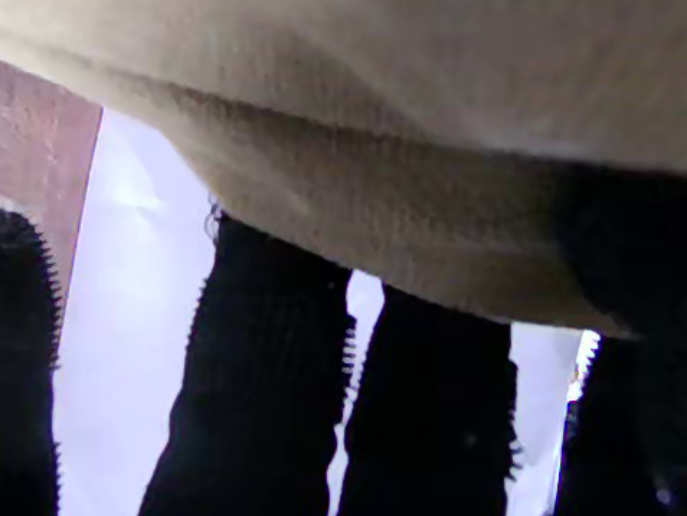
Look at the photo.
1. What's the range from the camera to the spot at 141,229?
I'd estimate 0.608m.
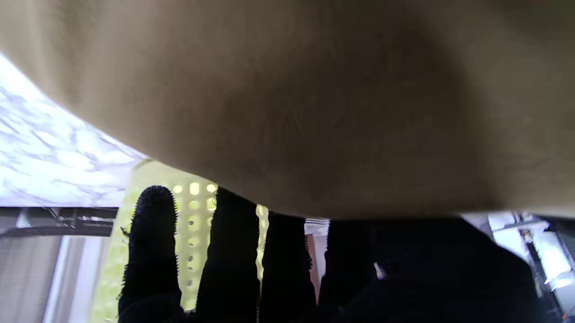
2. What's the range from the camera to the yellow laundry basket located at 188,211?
I'd estimate 0.237m.
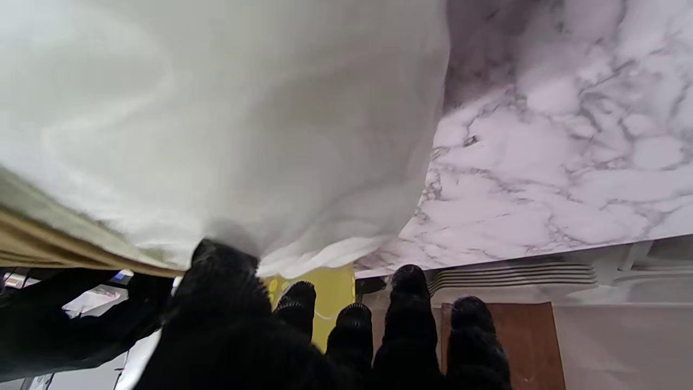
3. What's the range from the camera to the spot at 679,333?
I'd estimate 0.343m.
